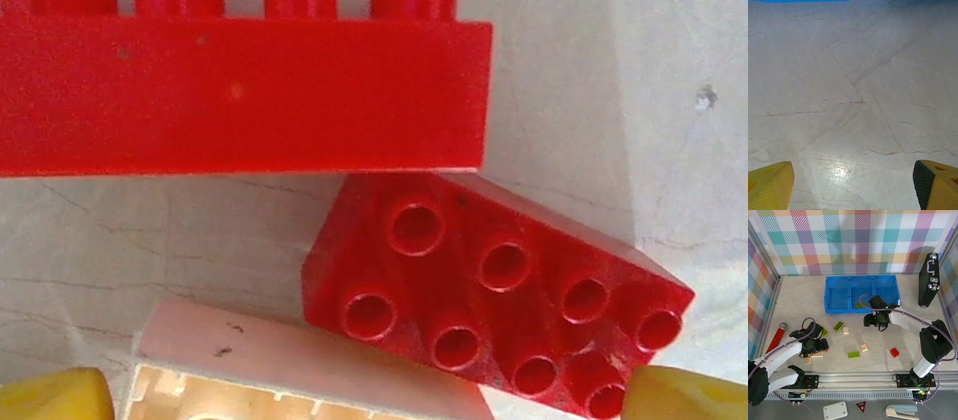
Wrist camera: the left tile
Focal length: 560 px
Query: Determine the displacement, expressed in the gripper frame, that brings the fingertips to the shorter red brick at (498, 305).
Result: 0.023 m to the right / 0.011 m up / 0.010 m forward
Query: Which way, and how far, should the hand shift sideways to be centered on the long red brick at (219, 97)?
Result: 0.018 m to the left
